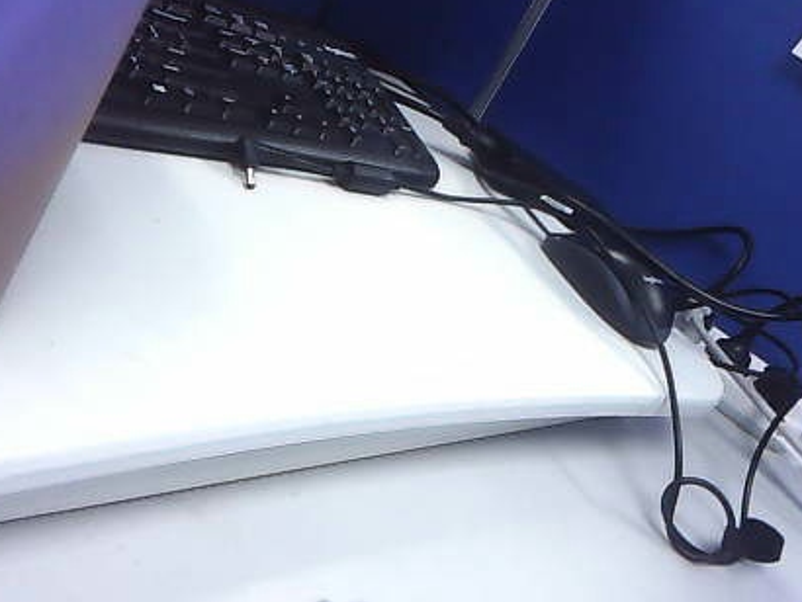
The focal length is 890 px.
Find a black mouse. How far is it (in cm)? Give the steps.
Position in the image: (626, 296)
Edge pixels: (558, 235), (670, 333)
Size in the image = sqrt((670 - 558)**2 + (333 - 235)**2) = 149 px
Actual size ~ 10.2 cm
Depth = focal length * actual size / size in the image = 890 * 10.2 / 149 = 60.9 cm
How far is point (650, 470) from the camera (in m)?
0.55
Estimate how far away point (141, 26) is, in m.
0.50
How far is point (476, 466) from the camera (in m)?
0.46
